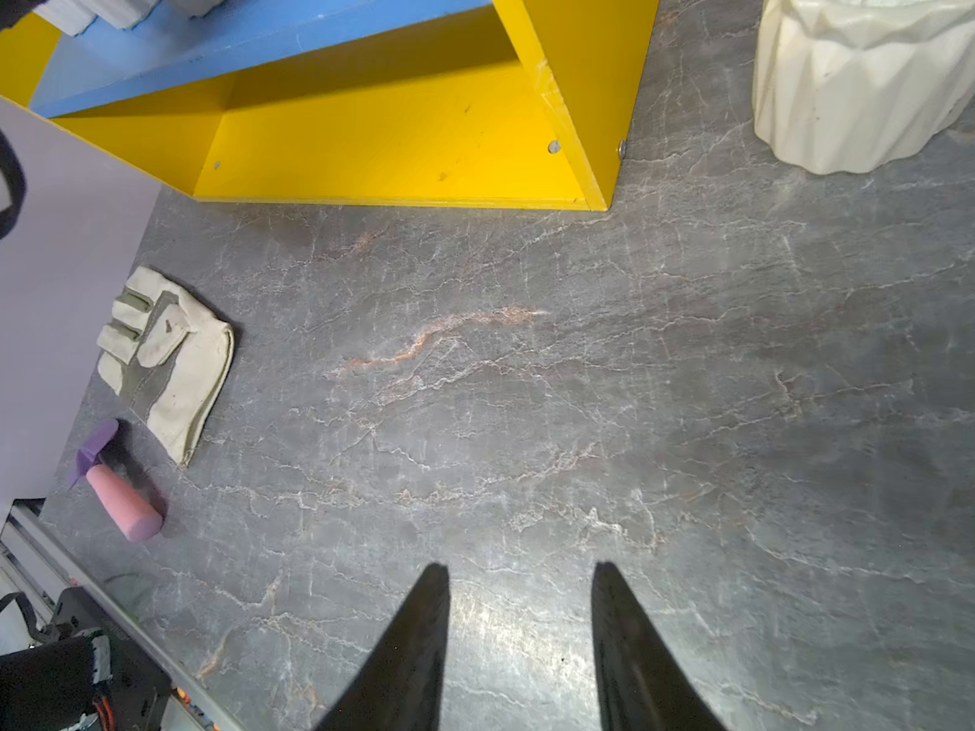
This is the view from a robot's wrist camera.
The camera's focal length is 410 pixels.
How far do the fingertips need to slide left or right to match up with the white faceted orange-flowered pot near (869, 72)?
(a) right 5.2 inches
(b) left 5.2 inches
a
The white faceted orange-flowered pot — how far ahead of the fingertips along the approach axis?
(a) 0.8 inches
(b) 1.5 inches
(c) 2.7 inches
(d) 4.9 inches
d
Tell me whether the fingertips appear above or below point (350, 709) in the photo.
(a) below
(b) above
b
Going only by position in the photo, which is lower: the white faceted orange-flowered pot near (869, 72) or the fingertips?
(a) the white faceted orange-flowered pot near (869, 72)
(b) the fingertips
b
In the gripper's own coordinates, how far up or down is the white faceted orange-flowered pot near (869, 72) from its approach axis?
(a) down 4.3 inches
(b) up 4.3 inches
b
